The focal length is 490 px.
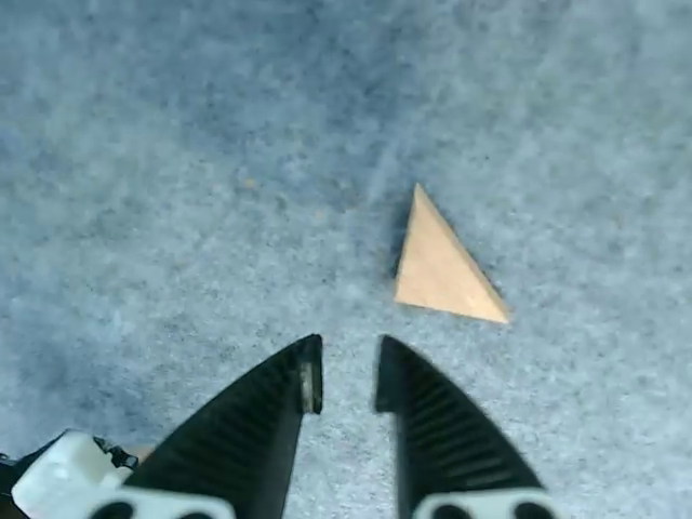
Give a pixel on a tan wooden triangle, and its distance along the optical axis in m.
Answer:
(442, 265), 0.131 m

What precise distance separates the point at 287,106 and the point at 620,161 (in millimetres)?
83

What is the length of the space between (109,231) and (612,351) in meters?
0.159

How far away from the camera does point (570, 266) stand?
0.136 m

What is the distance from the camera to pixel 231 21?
11.6cm

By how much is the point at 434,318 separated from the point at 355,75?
0.248 feet

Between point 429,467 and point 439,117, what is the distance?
0.080m

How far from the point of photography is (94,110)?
13.2 cm

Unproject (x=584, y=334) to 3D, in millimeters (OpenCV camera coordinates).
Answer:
(68, 22, 147)

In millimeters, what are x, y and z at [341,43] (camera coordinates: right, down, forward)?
(-4, -51, 115)

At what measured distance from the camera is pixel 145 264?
15.8 centimetres

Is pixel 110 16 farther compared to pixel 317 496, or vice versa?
pixel 317 496

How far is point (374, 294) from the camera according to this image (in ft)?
0.495

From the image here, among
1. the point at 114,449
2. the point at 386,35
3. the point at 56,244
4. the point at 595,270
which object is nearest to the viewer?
the point at 386,35

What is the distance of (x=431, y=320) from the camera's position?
153mm

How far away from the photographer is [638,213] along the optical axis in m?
0.125

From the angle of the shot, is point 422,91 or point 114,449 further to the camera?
point 114,449

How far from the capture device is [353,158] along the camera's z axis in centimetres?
12.9
